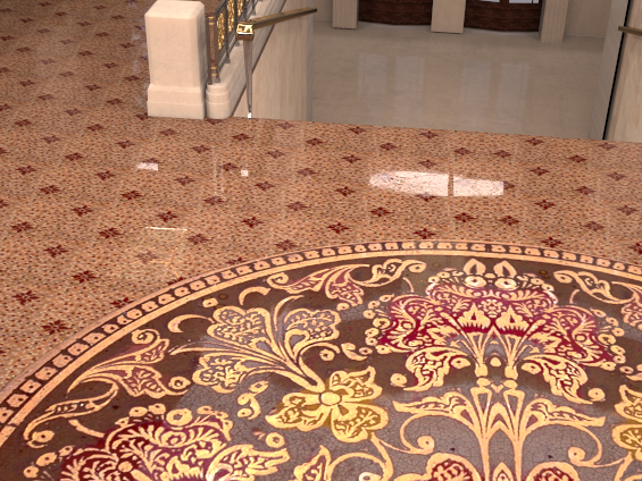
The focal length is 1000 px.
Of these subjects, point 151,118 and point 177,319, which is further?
point 151,118

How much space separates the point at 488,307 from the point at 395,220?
3.77ft

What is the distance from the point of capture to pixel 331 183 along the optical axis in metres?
7.19

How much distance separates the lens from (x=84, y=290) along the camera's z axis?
5890mm

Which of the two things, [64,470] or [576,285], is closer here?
[64,470]

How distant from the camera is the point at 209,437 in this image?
4.77 metres

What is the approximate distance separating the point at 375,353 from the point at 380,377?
0.21 meters

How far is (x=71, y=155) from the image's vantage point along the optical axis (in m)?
7.50

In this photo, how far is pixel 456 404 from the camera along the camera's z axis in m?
5.02

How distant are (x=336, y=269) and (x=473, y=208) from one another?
4.14 ft

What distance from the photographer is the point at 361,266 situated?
6208 millimetres

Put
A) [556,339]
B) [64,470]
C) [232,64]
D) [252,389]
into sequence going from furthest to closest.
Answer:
1. [232,64]
2. [556,339]
3. [252,389]
4. [64,470]

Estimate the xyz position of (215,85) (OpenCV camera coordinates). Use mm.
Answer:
(-825, -1205, 8080)

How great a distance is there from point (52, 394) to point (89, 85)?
168 inches

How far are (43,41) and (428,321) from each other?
220 inches

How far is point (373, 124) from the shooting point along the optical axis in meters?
15.8

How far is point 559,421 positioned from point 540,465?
364mm

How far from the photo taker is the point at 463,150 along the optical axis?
773 centimetres

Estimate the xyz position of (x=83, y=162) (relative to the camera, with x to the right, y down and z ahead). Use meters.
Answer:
(-1.71, -0.55, 7.40)

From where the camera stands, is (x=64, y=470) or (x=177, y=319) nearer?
(x=64, y=470)

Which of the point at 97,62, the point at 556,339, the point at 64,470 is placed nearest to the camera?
the point at 64,470

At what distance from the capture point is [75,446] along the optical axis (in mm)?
4703

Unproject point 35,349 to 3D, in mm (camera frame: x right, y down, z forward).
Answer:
(-1518, 588, 5368)
